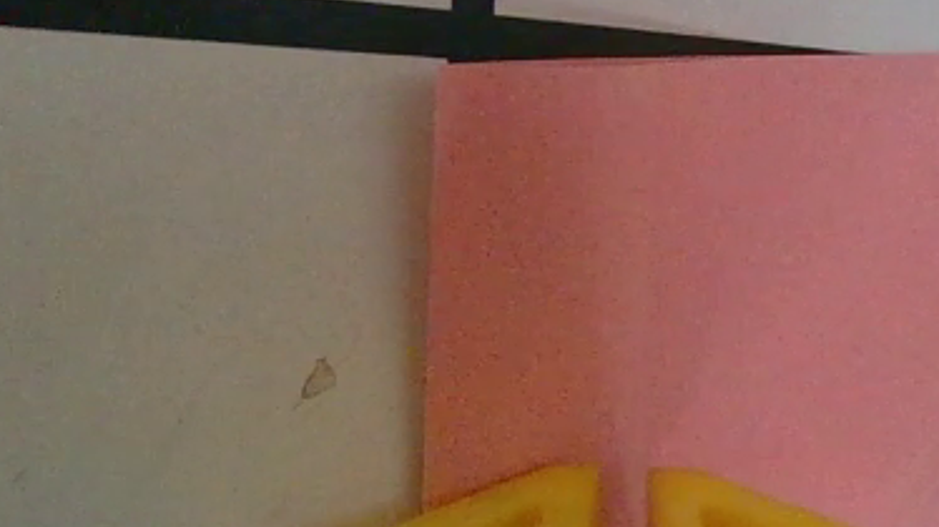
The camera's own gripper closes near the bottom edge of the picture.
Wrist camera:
Relative to the gripper's fingertips, the paper at (772, 249) is positioned 0.6 in right, 0.7 in up and 0.8 in forward.
